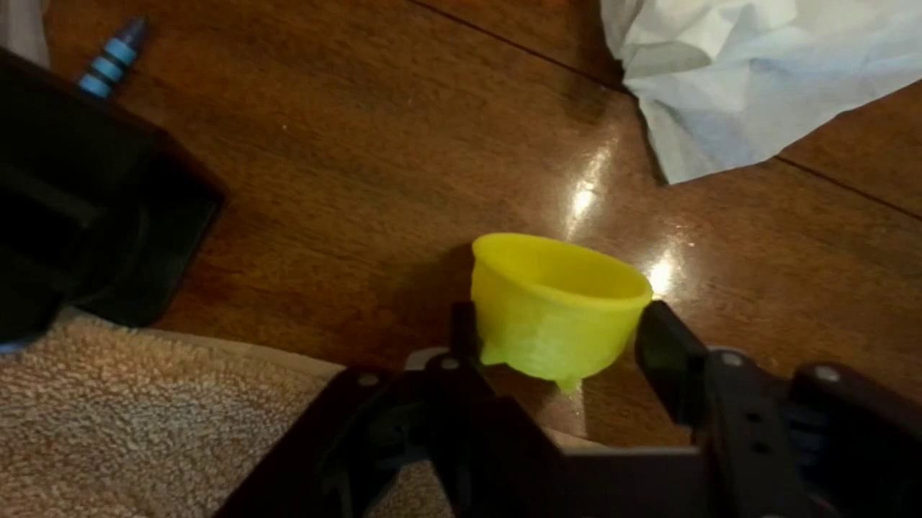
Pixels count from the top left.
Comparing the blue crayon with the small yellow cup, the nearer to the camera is the small yellow cup.
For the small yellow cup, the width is 49 mm.
